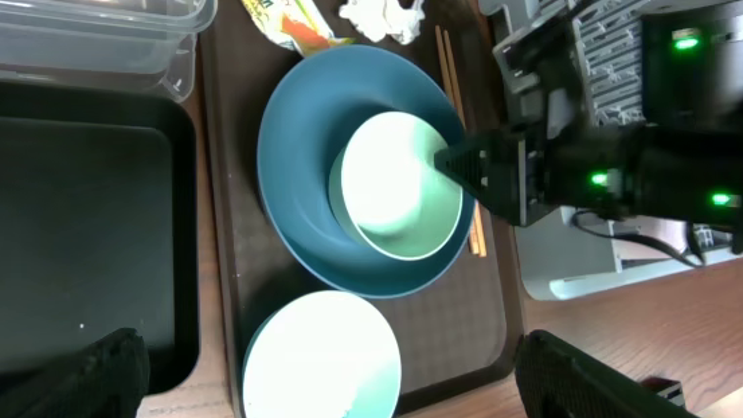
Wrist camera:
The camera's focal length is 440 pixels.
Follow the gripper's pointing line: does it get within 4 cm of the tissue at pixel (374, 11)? no
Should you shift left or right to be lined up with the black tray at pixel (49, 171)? left
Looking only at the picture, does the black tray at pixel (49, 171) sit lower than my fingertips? no
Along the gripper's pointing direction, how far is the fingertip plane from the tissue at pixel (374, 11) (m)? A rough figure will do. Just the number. 0.36
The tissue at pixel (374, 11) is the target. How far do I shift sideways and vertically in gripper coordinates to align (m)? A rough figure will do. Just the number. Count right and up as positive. (0.04, 0.05)
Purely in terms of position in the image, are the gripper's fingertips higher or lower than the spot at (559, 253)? lower
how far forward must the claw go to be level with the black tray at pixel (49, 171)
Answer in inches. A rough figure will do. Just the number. 7
